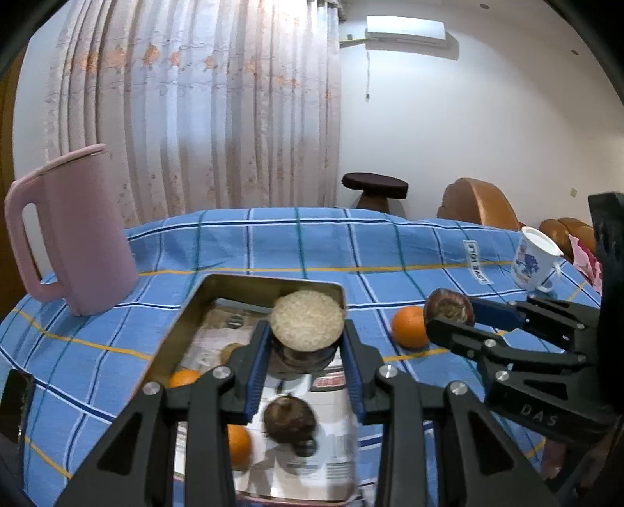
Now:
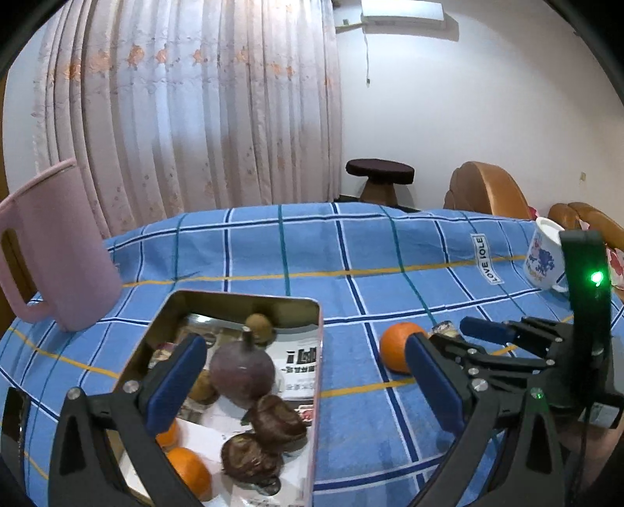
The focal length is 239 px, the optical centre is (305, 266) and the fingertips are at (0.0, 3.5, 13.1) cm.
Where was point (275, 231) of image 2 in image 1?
[293, 230]
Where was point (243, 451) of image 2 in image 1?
[287, 409]
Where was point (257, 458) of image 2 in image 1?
[300, 416]
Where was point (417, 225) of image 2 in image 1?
[417, 231]
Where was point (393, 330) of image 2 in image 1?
[403, 311]
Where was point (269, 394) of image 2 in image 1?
[305, 364]
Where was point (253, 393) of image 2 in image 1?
[292, 361]
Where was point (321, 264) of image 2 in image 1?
[333, 261]
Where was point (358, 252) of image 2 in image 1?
[366, 252]
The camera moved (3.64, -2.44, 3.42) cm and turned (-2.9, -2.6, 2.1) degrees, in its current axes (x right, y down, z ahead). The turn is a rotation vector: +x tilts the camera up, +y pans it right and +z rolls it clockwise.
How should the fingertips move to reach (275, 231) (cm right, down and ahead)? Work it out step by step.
In image 1: (293, 230)
Lens distortion: small
Corrected for the turn = (293, 230) rotated by (2.9, 2.6, -2.1) degrees = (302, 218)
Disparity in x = 302 - 275 = 27 px
Pixels from centre = 302 - 305 = -3 px
Depth = (focal length * move right - pixels from centre * move ahead) / disparity = (239 * 3.64 - (-3) * 3.42) / 27 = (869.96 - (-10.26)) / 27 = 880.22 / 27 = 32.6 cm
Right of the camera = (x - centre x) * depth / focal length = (275 - 305) * 32.6 / 239 = -4.1 cm
Down from the camera = (y - centre y) * depth / focal length = (231 - 266) * 32.6 / 239 = -4.8 cm
From the fingertips = (right, down, depth) - fingertips = (-4.1, -4.8, 32.6) - (0.0, 3.5, 13.1) = (-4.1, -8.3, 19.5) cm
Between the fingers? no
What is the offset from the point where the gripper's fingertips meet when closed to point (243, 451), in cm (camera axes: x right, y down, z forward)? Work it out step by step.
In image 1: (287, 409)
Lens distortion: too large to triangulate
Estimated depth ≈ 11.4 cm
Right of the camera ≈ -3.9 cm
Down from the camera ≈ 11.6 cm
From the fingertips = (right, down, depth) - fingertips = (-3.9, 11.6, 11.4) - (0.0, 3.5, 13.1) = (-3.9, 8.1, -1.7) cm
Between the fingers? no
